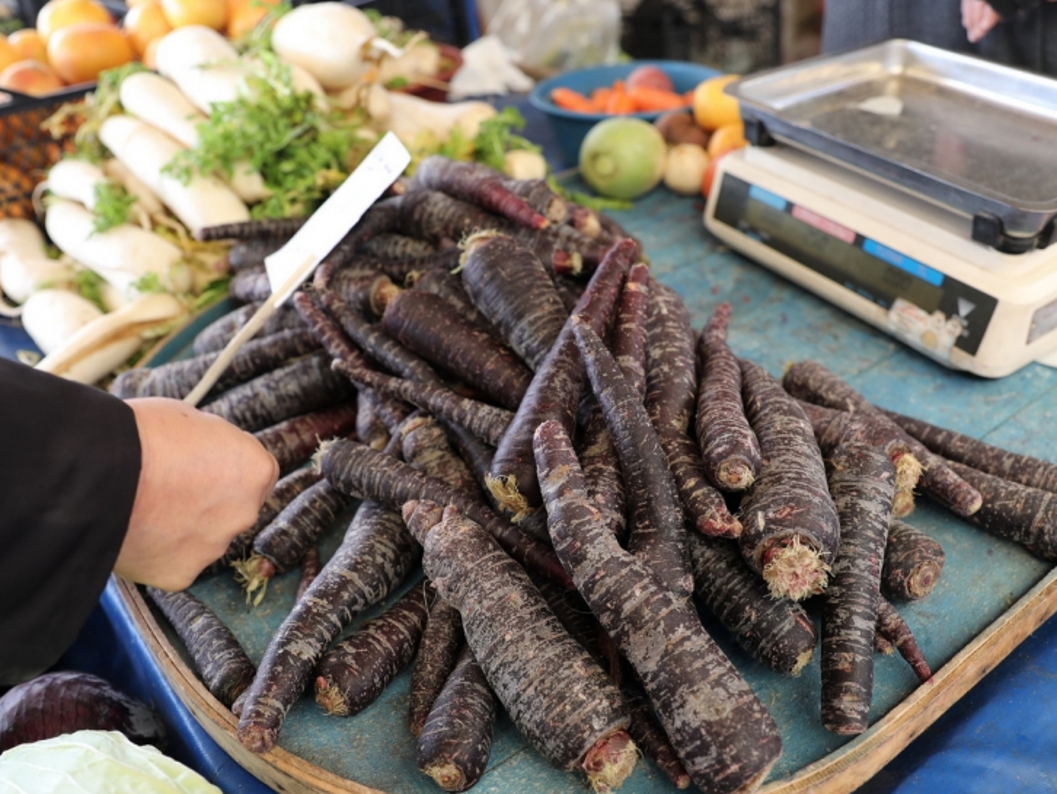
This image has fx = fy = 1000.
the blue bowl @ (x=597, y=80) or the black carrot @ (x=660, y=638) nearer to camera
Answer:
the black carrot
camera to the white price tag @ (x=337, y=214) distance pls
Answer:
782 mm
